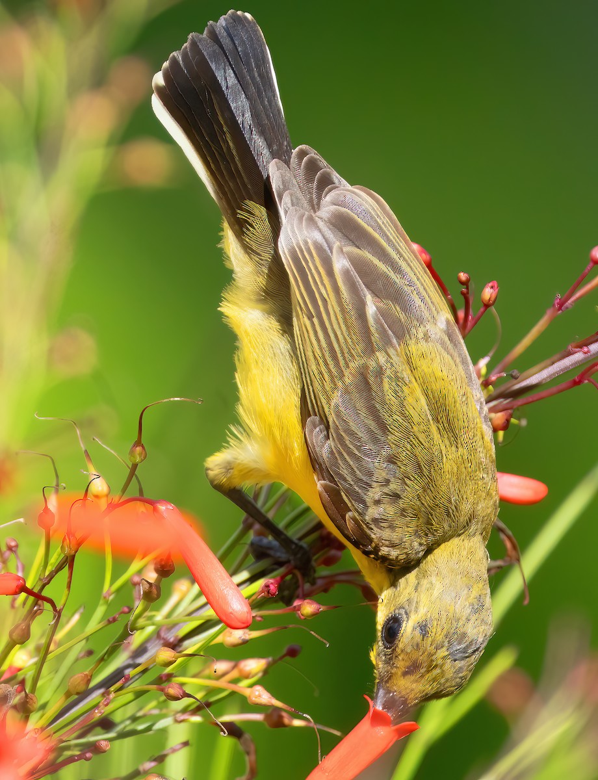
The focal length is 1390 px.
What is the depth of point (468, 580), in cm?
15.2
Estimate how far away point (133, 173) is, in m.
0.142
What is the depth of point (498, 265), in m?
0.235
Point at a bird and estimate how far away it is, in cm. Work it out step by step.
Pixel: (343, 366)
Opposite edges: (212, 22), (463, 682)
Apparent size = √((463 - 212)² + (682 - 22)²) = 706 px
Real size ≈ 8.3 cm
Depth = focal length · real size / apparent size = 1390 · 8.3 / 706 = 16.3 cm
